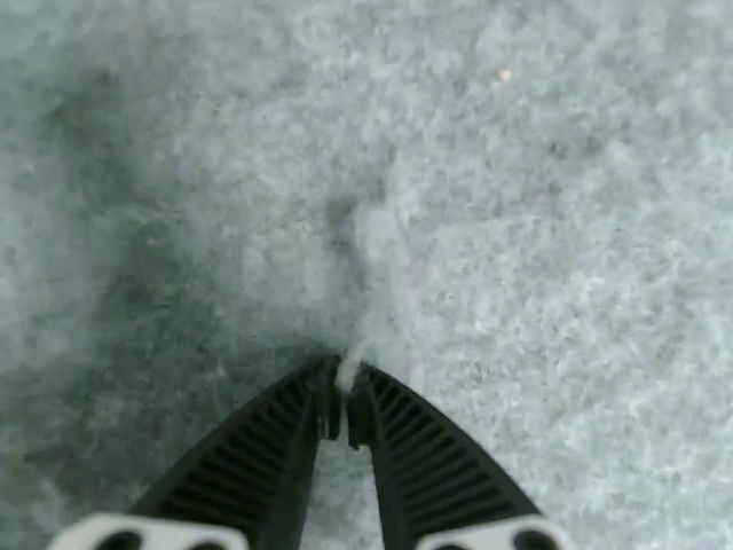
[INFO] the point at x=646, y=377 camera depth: 11.8 centimetres
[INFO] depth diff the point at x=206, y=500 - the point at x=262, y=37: -4.9 centimetres
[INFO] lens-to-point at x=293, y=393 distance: 10.9 centimetres
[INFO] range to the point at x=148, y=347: 12.5 centimetres
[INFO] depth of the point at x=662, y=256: 12.0 centimetres
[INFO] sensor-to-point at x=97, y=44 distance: 13.3 centimetres
